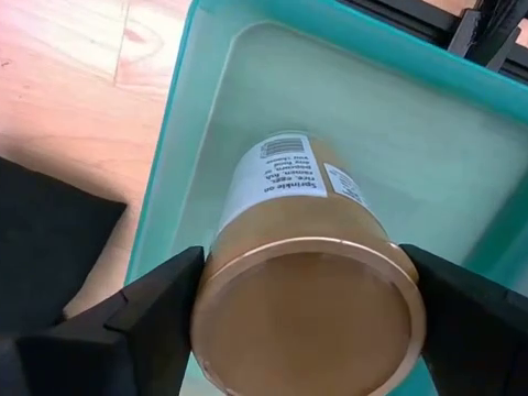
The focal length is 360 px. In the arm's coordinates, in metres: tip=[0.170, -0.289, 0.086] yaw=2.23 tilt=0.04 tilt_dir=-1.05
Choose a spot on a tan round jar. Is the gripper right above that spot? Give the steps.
Tan round jar: at (304, 281)
Spot straight below the gripper: (301, 260)
Gap right in the image ≈ -0.001 m
Gap up in the image ≈ 0.006 m (as if seen from straight overhead; perspective puts the point's pixel below the landing spot)
Image right, in the arm's axes = (cos(yaw), sin(yaw)) = (cos(2.23), sin(2.23)) = (-0.612, 0.790)
Image up, in the arm's axes = (-sin(yaw), cos(yaw)) = (-0.790, -0.612)
Move = gap right × image right + gap up × image up = -0.001 × (-0.612, 0.790) + 0.006 × (-0.790, -0.612) = (-0.004, -0.004) m
Goal = tip + move = (0.170, -0.289) + (-0.004, -0.004) = (0.166, -0.293) m
Length of the move = √((-0.004)² + (-0.004)²) = 0.006 m
Lined up (within 0.02 m)? 0.006 < 0.02, so yes
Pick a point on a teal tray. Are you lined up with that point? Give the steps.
Teal tray: at (441, 144)
Spot straight below the gripper: (301, 260)
Gap right in the image ≈ 0.078 m
Gap up in the image ≈ 0.018 m
Image right, in the arm's axes = (cos(yaw), sin(yaw)) = (cos(2.23), sin(2.23)) = (-0.612, 0.790)
Image up, in the arm's axes = (-sin(yaw), cos(yaw)) = (-0.790, -0.612)
Move = gap right × image right + gap up × image up = 0.078 × (-0.612, 0.790) + 0.018 × (-0.790, -0.612) = (-0.062, 0.051) m
Goal = tip + move = (0.170, -0.289) + (-0.062, 0.051) = (0.108, -0.238) m
Length of the move = √((-0.062)² + 0.051²) = 0.080 m
Lined up (within 0.02 m)? 0.080 ≥ 0.02, so no
